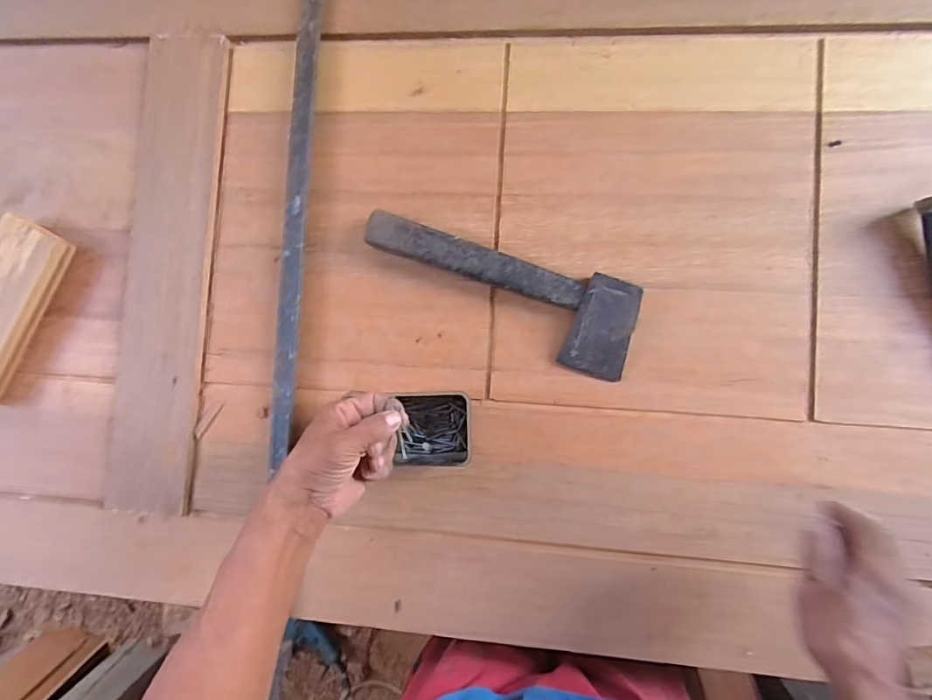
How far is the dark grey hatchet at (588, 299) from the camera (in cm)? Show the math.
Opposite edges: (364, 235), (636, 327)
Physical size: about 32.8 cm
Size in the image = sqrt((636 - 364)^2 + (327 - 235)^2) = 287 px
Focal length: about 490 px
Distance = focal length * physical size / size in the image = 490 * 32.8 / 287 = 56.0 cm
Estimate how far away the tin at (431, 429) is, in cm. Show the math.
Opposite edges: (399, 433), (469, 432)
Physical size: about 7.9 cm
Size in the image = sqrt((469 - 399)^2 + (433 - 432)^2) = 70 px
Distance = focal length * physical size / size in the image = 490 * 7.9 / 70 = 55.3 cm
